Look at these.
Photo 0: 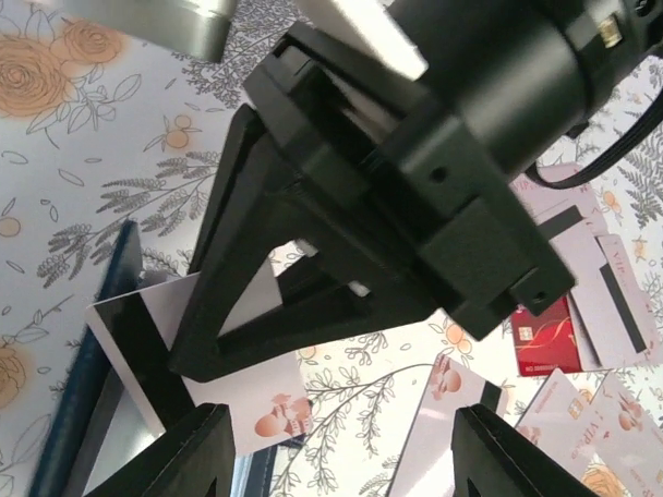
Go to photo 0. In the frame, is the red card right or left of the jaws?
right

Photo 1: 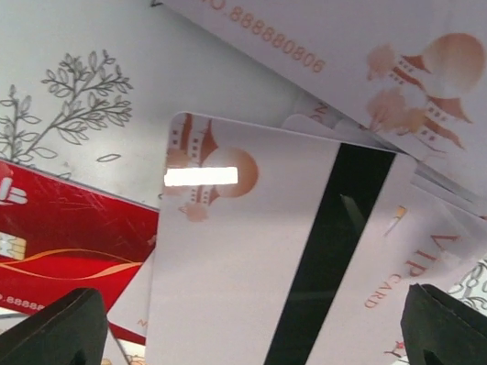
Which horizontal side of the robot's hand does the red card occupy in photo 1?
left

